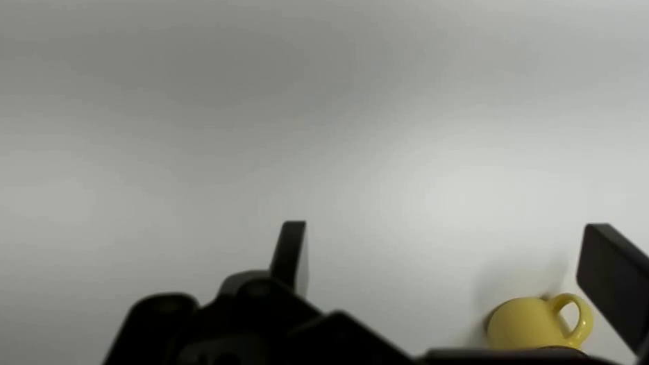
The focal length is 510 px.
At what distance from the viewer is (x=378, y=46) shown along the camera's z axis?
0.438 m

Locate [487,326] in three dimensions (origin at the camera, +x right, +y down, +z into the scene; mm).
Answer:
(184, 162, 565)

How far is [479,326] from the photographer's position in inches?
22.31

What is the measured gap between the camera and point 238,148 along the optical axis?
0.487 meters

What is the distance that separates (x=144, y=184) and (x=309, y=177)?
6.43 inches

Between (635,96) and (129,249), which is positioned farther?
(129,249)

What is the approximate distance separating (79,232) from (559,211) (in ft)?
1.601

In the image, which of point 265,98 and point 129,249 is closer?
point 265,98

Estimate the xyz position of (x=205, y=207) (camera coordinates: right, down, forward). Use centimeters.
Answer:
(-11.8, 2.5, 51.7)

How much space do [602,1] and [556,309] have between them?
1.001 ft

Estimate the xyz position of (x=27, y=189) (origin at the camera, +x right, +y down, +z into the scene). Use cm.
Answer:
(-29.2, 0.7, 51.9)

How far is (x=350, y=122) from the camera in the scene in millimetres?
470

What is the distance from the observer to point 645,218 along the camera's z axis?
0.496 meters

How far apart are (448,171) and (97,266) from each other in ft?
1.249

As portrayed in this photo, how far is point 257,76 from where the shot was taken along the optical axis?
0.456 meters

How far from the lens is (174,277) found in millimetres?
557

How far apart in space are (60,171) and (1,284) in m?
0.166

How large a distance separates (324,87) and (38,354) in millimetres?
469

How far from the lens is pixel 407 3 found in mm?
421

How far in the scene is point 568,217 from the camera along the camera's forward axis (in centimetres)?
50.1
